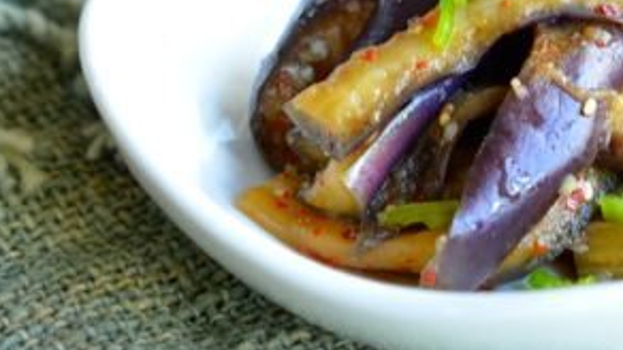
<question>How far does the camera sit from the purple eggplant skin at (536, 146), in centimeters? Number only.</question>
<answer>44.5</answer>
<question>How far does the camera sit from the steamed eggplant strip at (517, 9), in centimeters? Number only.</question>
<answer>46.3</answer>
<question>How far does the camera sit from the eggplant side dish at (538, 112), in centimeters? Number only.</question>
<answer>44.7</answer>
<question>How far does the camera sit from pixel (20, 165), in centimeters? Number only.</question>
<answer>50.5</answer>
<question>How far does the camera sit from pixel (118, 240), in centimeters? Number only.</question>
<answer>49.3</answer>
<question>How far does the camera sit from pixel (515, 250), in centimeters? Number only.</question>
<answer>44.5</answer>
